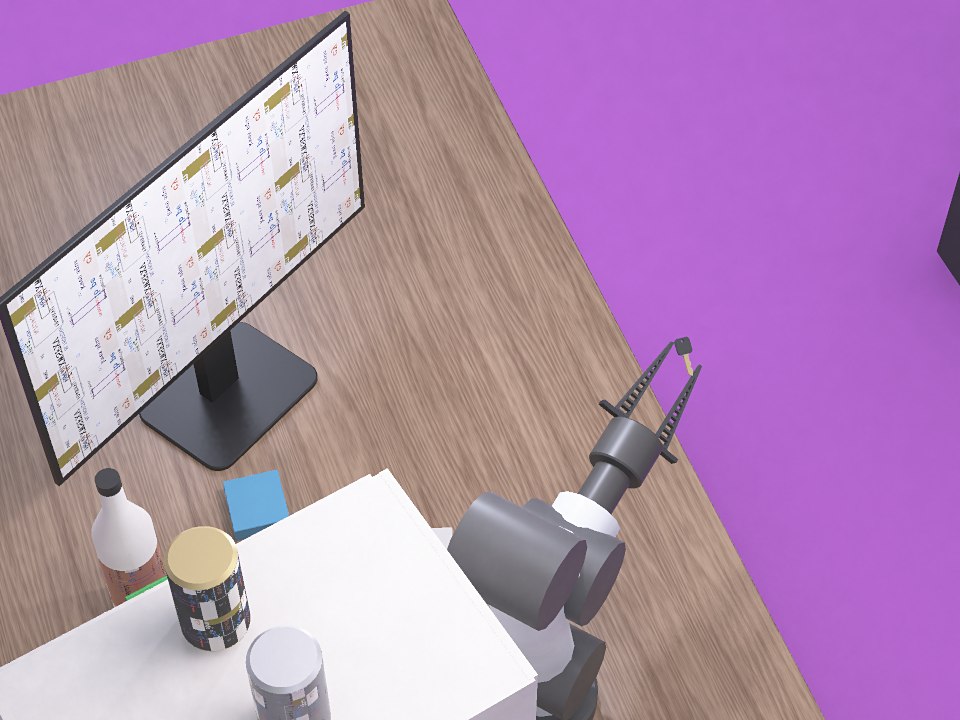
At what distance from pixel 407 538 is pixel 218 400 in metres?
0.900

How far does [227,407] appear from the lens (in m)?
2.679

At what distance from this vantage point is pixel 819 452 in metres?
3.707

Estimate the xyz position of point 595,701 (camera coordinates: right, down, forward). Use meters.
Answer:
(0.145, 0.428, 2.378)

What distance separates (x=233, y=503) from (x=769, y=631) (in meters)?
0.734

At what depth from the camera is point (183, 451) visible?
8.672 feet

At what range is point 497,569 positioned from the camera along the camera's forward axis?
1964 millimetres

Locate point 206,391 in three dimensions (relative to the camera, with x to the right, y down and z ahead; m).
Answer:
(-0.385, 0.044, 2.670)

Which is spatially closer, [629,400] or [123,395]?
[629,400]

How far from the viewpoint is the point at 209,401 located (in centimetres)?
268.5

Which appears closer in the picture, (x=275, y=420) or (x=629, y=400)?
(x=629, y=400)

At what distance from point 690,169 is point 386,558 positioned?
2.465 meters

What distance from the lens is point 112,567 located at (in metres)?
2.356

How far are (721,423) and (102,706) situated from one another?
218.1 centimetres

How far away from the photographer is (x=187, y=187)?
2.335 m

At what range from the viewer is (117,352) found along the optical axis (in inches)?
94.37

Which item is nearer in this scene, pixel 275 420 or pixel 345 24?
pixel 345 24
